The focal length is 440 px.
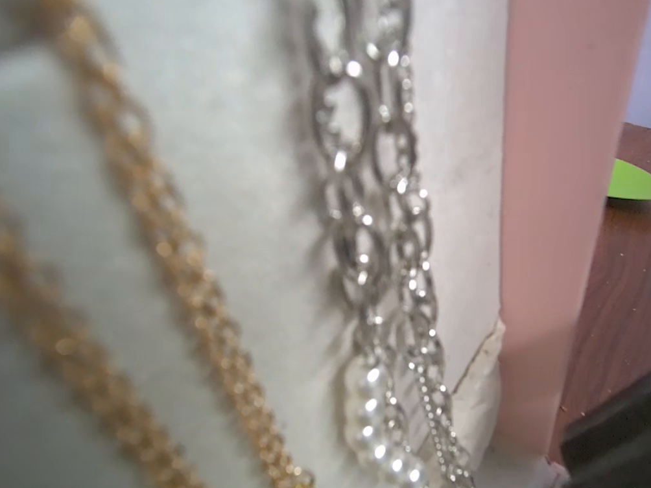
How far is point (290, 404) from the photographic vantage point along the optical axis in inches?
2.74

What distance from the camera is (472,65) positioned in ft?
0.231

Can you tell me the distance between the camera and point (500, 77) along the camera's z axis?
0.256 ft

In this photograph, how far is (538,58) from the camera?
7.7 centimetres

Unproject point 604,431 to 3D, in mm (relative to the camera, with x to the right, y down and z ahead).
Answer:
(50, 32, 70)

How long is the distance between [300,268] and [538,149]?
56 millimetres

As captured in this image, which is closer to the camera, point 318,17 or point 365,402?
point 318,17

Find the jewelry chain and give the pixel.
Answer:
[366, 247]

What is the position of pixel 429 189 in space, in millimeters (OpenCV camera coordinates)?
(17, -8, 70)

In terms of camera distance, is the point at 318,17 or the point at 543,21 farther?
the point at 543,21

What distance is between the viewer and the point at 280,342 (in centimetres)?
6.5

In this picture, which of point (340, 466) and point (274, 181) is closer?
point (274, 181)

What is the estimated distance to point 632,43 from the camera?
71 millimetres

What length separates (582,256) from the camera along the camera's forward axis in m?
0.098

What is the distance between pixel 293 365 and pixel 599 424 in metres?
0.056

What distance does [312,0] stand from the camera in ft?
0.168

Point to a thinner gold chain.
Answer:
(177, 262)

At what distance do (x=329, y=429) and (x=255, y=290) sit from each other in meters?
0.035
